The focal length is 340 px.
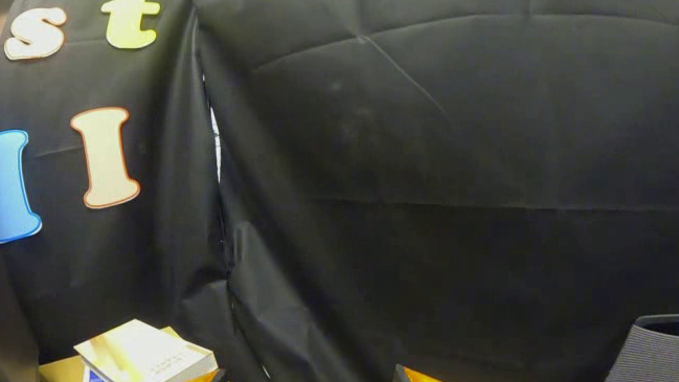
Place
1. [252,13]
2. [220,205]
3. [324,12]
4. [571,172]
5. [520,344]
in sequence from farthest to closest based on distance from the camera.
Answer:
[220,205], [252,13], [324,12], [520,344], [571,172]

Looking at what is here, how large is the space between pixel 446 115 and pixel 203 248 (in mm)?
778

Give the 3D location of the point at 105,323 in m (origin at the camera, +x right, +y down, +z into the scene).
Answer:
(-0.627, 0.384, 0.660)

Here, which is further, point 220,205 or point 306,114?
point 220,205

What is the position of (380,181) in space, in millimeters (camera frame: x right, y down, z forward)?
(77, -21, 626)

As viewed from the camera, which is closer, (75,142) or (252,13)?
(75,142)

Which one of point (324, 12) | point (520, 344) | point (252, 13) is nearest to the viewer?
point (520, 344)

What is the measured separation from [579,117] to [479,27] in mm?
228

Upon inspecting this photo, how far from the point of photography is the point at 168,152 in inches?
35.98

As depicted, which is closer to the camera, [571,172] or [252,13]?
[571,172]

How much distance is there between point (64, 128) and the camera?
0.629 metres

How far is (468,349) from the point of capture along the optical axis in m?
0.551

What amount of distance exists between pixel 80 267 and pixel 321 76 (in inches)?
30.59

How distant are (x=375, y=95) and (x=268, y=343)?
80.7cm

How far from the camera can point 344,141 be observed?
65.6 centimetres

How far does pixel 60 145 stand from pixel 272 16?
650 millimetres

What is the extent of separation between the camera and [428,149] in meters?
0.555

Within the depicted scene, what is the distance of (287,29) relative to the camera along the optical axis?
701 mm

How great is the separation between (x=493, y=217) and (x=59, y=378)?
95.8 cm

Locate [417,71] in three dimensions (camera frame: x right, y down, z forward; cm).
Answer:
(14.0, -24.0, 54.2)

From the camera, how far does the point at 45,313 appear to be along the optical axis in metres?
0.520

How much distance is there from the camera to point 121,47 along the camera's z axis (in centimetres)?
77.4

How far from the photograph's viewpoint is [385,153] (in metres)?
0.607
